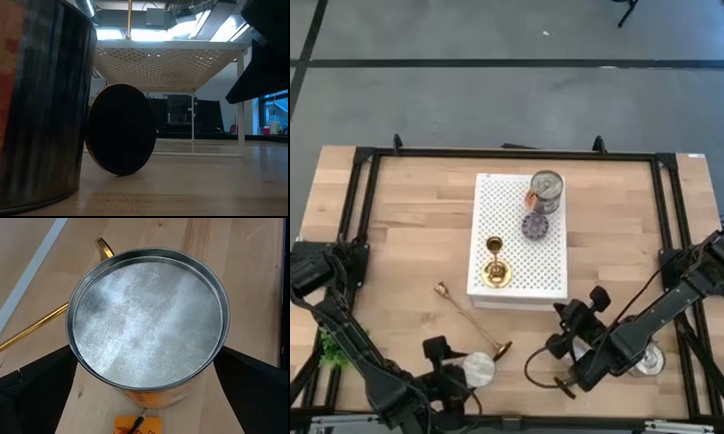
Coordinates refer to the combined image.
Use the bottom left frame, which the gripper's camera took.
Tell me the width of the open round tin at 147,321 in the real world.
7.1 centimeters

